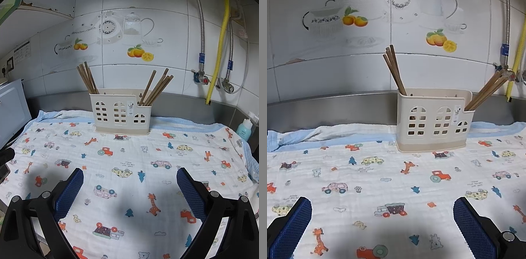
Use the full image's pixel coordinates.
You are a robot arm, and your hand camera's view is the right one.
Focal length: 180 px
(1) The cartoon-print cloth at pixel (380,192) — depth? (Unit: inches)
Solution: Its depth is about 12.3 in.
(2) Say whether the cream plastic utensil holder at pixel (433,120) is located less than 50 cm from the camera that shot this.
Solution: Yes.
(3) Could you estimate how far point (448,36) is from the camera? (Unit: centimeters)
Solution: 45.8 cm, roughly.
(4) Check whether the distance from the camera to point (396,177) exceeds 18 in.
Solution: No.
